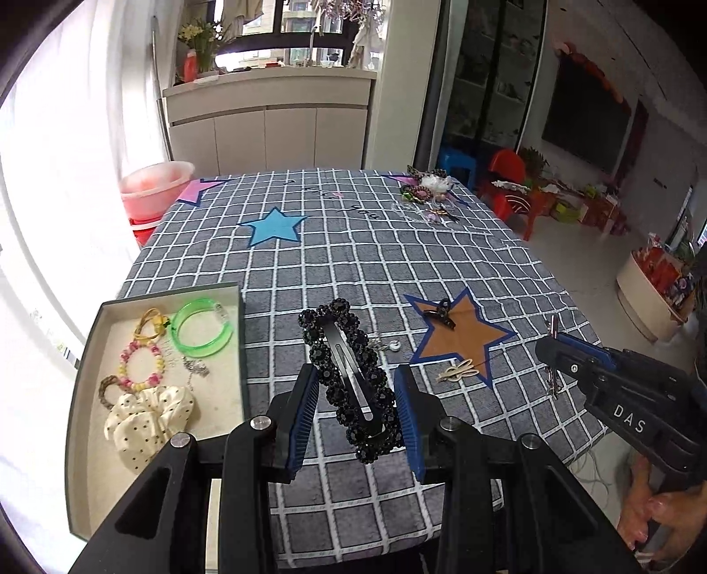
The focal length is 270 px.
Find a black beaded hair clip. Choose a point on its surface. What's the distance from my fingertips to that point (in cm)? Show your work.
Where the fingertips would meet: at (355, 373), depth ~ 13.1 cm
Black beaded hair clip: at (374, 433), depth ~ 11.1 cm
Forward = object depth - fingertip depth = 11.1 - 13.1 = -2.0 cm
Right of the fingertips ~ 0.8 cm
Down from the fingertips ~ 2.3 cm
Straight-line distance = sqrt(forward**2 + right**2 + down**2) = sqrt((-2.0)**2 + 0.8**2 + 2.3**2) = 3.2 cm
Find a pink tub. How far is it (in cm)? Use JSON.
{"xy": [150, 190], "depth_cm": 76.7}
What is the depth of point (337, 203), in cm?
52.8
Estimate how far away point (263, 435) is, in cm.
6.8
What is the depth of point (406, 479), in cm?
20.0
